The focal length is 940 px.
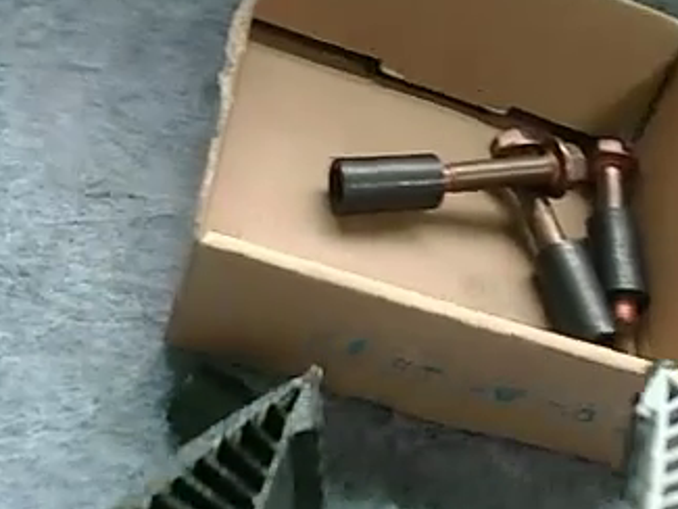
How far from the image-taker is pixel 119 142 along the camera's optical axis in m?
0.289

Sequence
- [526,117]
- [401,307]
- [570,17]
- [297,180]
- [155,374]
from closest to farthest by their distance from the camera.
[401,307]
[155,374]
[297,180]
[570,17]
[526,117]

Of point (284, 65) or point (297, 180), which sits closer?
point (297, 180)

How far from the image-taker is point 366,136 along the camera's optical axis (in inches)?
12.48

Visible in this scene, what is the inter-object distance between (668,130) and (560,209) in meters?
0.047

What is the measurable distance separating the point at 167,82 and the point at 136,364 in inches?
4.07

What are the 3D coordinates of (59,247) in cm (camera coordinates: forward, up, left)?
(26.2, 0.2, 7.7)

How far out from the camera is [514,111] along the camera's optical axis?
345mm

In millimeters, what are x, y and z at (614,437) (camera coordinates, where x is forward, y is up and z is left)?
(262, -51, -78)

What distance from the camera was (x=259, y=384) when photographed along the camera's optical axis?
255 mm

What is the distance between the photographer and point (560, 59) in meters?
0.329

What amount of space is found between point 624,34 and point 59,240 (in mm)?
200

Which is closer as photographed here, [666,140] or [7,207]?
[7,207]

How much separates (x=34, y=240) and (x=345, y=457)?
10.3 centimetres

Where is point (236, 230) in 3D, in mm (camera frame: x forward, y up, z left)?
(279, 7, 30)

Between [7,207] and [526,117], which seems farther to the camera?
[526,117]

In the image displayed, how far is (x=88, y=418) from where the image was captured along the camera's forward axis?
0.778 feet

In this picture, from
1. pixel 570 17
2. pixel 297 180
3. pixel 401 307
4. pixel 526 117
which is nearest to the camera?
pixel 401 307

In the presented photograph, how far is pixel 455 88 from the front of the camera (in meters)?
0.335

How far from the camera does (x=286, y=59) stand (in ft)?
1.063

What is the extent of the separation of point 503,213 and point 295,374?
0.102m

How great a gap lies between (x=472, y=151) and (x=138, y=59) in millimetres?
117

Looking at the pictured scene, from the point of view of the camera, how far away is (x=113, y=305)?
0.257 metres
